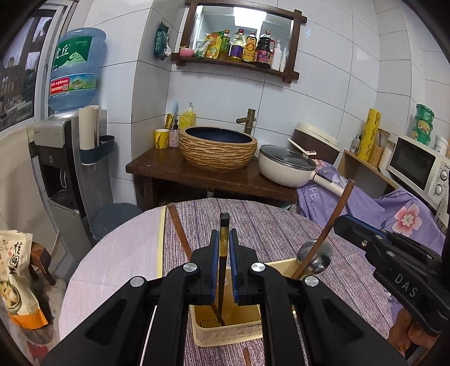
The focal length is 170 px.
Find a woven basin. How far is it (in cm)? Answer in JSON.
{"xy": [214, 149], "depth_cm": 66.6}
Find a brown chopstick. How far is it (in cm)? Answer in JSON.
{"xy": [328, 224], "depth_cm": 13.7}
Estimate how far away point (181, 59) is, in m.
0.777
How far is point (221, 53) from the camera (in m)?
0.748
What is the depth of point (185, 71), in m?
0.869
